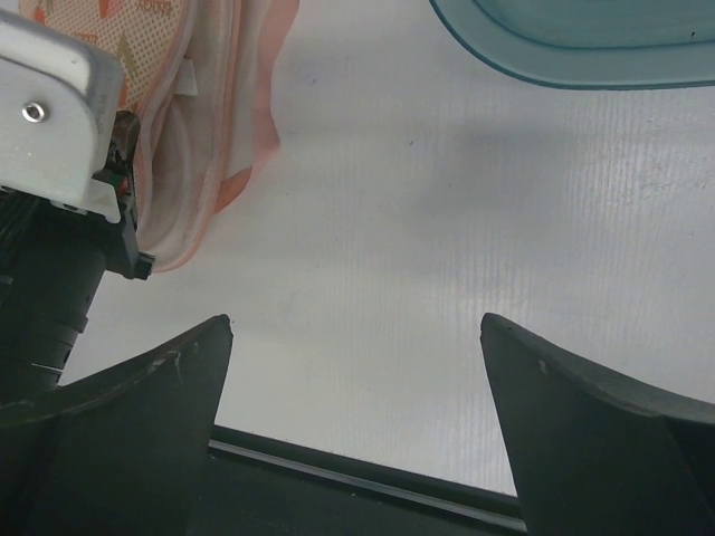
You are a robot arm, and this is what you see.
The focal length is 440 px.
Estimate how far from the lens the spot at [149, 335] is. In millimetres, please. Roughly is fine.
413 mm.
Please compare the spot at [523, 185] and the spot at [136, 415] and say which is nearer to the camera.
The spot at [136, 415].
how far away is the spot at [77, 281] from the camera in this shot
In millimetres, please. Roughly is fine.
185 mm.
